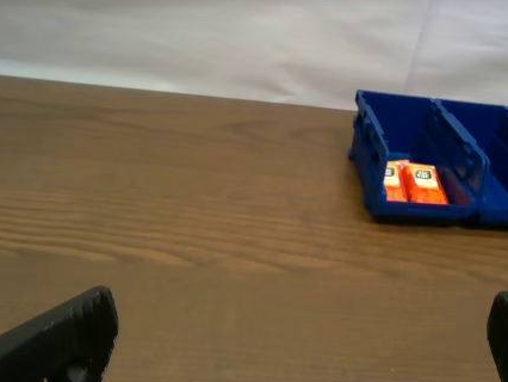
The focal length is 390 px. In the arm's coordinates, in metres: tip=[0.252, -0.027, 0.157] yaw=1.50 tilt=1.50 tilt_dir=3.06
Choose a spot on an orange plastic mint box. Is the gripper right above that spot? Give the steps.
Orange plastic mint box: at (420, 178)
Spot straight below the gripper: below the picture
Offset right in the picture ≈ 0.133 m
Offset up in the picture ≈ 0.288 m
Picture right, in the arm's axes = (cos(yaw), sin(yaw)) = (cos(1.50), sin(1.50)) = (0.071, 0.997)
Picture up, in the arm's axes = (-sin(yaw), cos(yaw)) = (-0.997, 0.071)
Move = offset right × picture right + offset up × picture up = 0.133 × (0.071, 0.997) + 0.288 × (-0.997, 0.071) = (-0.278, 0.153) m
Goal = tip + move = (0.252, -0.027) + (-0.278, 0.153) = (-0.026, 0.126) m
Distance to move = √((-0.278)² + 0.153²) = 0.317 m
Lined up (within 0.02 m)? 0.317 ≥ 0.02, so no
